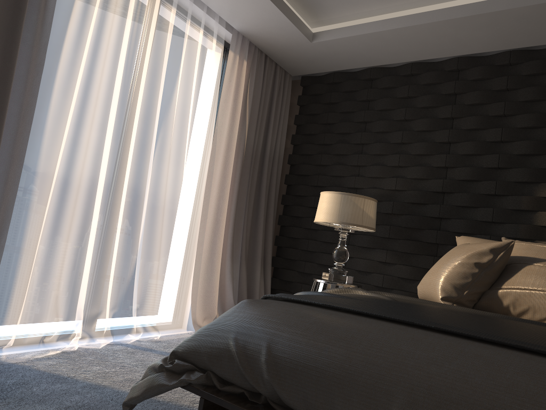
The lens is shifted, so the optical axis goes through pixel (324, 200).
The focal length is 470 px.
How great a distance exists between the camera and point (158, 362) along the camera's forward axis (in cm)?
176

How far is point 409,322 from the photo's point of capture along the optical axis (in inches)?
61.4

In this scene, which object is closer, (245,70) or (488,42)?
(488,42)

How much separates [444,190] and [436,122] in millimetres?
567

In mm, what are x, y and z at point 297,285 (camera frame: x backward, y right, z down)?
(-4233, -243, 771)

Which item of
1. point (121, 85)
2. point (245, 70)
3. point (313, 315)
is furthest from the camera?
point (245, 70)

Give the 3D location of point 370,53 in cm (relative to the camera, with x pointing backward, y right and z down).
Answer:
(-393, 38, -123)

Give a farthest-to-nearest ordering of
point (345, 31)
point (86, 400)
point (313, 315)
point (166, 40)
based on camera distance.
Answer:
point (345, 31)
point (166, 40)
point (86, 400)
point (313, 315)

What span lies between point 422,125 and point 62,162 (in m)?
2.59

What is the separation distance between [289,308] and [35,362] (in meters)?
1.63

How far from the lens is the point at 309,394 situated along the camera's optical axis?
1.42 meters

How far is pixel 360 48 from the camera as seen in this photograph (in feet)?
12.7

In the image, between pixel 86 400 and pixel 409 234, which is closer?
pixel 86 400

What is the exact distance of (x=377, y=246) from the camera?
386 cm

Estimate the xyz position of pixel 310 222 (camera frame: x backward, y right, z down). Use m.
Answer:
(-4.27, -0.13, 0.20)

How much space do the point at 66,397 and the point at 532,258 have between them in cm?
224

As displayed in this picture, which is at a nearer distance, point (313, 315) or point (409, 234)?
point (313, 315)

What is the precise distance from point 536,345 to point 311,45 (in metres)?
3.20

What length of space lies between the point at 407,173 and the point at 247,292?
5.77 ft

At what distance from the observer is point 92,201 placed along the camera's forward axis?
2.81m

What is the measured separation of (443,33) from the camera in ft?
11.2

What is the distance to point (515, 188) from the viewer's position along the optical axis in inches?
131

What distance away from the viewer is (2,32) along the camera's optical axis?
88.7 inches
